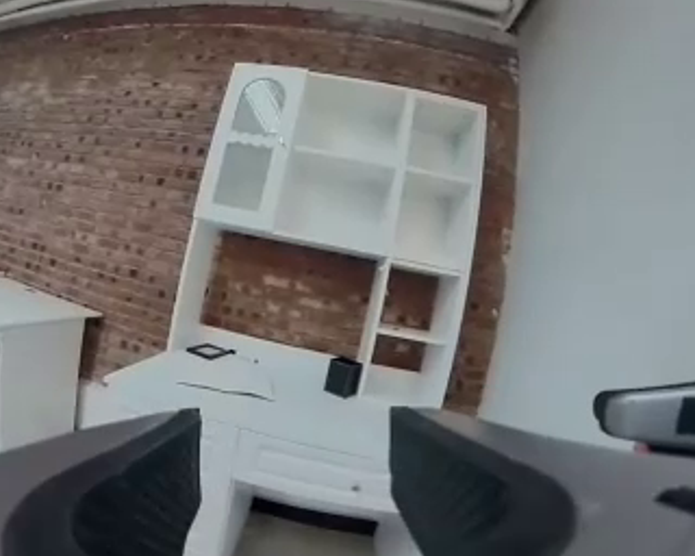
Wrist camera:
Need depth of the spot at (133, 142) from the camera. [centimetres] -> 138.1 centimetres
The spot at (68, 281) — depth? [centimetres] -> 135.4 centimetres
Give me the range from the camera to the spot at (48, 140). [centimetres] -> 134.9 centimetres
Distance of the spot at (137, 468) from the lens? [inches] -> 2.2 inches
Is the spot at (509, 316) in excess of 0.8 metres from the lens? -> Yes
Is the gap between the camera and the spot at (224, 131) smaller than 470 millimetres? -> No
